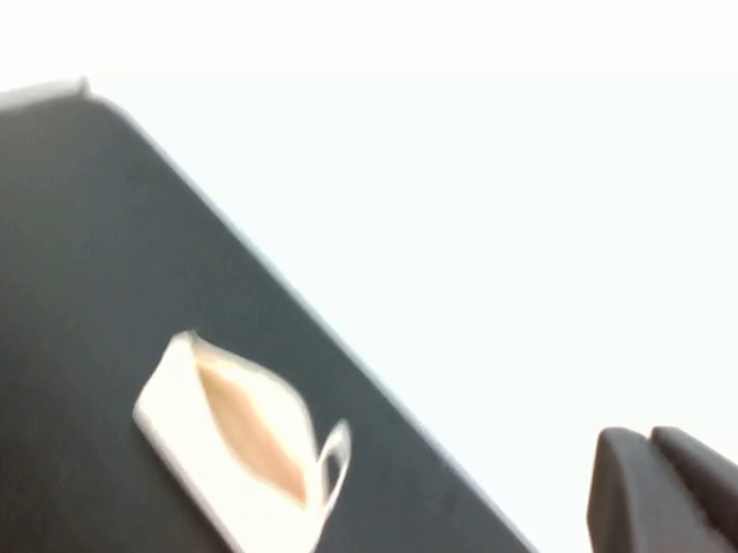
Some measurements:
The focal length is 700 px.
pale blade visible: no
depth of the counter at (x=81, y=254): 0.672 meters
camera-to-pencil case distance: 0.623 meters
